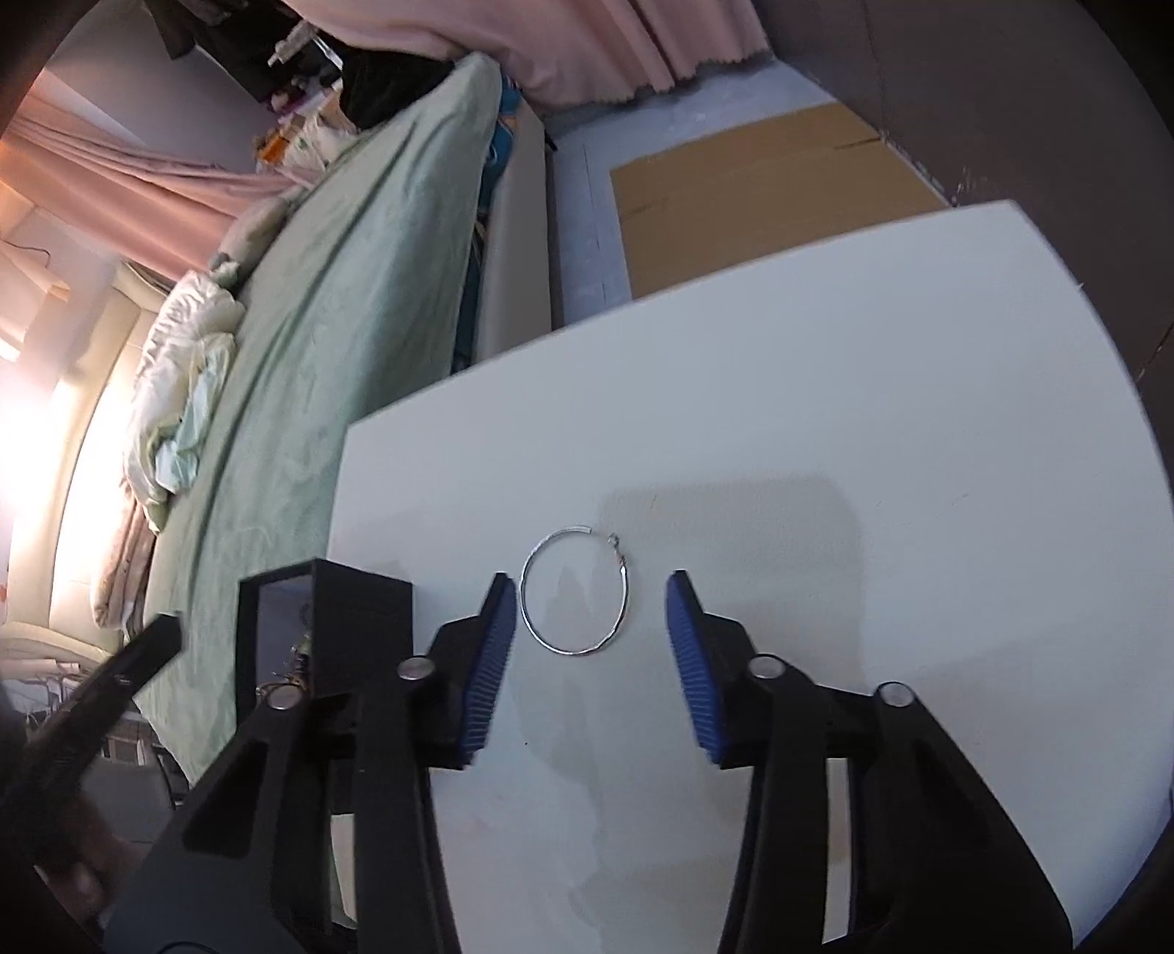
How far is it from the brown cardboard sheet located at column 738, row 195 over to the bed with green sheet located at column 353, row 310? 806 mm
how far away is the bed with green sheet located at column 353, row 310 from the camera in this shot 413 mm
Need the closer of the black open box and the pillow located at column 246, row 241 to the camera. the black open box
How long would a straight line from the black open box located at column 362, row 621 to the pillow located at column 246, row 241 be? 1693 mm
